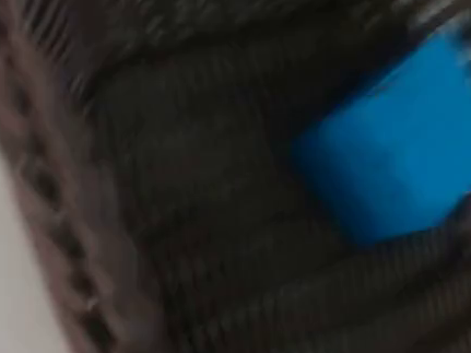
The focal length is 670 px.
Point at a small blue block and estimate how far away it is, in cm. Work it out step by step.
Pixel: (396, 156)
Opposite edges: (364, 91), (453, 208)
Size in the image = sqrt((453 - 364)^2 + (208 - 91)^2) = 147 px
Actual size ≈ 5.0 cm
Distance = focal length * actual size / size in the image = 670 * 5.0 / 147 = 22.8 cm
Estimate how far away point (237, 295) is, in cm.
25.3
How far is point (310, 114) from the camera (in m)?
0.276
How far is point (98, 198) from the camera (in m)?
0.189
